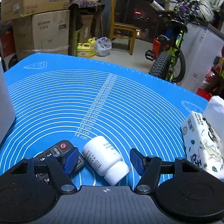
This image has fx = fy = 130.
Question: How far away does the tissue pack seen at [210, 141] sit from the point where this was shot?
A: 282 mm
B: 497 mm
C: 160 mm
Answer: C

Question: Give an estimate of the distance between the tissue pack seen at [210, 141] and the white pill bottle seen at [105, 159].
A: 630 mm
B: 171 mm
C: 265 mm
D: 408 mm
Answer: B

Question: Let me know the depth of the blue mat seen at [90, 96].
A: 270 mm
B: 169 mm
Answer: A

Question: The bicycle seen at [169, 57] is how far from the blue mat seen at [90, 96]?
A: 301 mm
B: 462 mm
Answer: B

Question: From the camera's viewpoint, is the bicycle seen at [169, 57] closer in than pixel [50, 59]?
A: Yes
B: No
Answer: B

